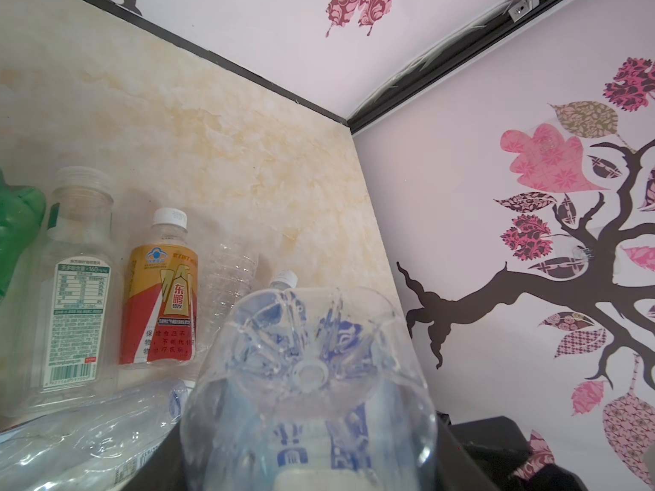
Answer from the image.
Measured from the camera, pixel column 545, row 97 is 58 centimetres away.
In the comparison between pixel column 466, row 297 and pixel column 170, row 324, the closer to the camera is pixel column 170, row 324.
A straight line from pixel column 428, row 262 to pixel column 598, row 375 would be 34 centimetres long.
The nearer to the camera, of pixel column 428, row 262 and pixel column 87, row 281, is pixel column 87, row 281.
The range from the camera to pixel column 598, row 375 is 57 centimetres.
